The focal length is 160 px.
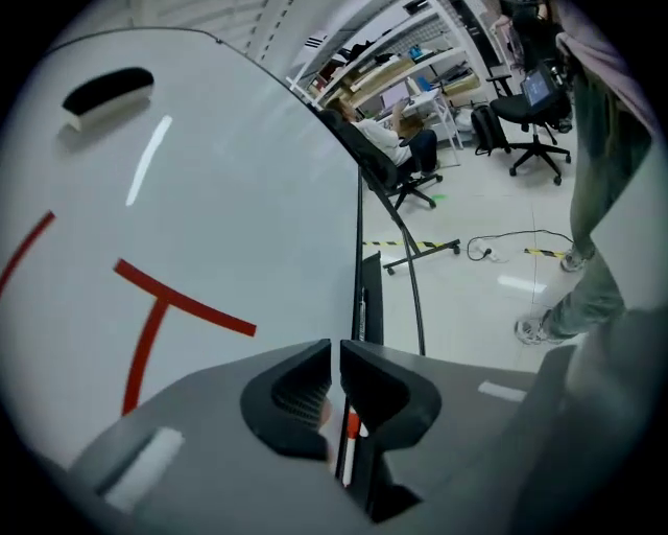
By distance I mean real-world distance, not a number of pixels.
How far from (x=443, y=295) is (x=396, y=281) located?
15.16 inches

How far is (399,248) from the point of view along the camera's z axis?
4.566 ft

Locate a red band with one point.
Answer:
[350,425]

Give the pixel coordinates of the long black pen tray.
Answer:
[371, 303]

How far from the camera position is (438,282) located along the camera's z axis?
3.214 feet

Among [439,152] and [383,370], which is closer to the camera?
[383,370]

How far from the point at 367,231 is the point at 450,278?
1.066 metres

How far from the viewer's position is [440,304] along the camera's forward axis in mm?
907

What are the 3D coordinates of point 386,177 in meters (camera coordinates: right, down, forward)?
(0.425, -0.721, 1.142)

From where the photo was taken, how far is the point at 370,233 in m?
1.755

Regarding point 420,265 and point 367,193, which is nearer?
point 420,265

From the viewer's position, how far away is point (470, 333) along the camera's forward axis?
2.342ft

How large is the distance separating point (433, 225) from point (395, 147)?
0.714 meters

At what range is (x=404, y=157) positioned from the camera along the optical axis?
1.060m

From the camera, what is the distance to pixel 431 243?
115.4 cm

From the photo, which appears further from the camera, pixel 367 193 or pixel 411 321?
pixel 367 193

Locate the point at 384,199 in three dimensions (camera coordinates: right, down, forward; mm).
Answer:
(260, -346, 755)

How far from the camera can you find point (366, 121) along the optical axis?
34.95 inches

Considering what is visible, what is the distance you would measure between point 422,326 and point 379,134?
126.1 cm
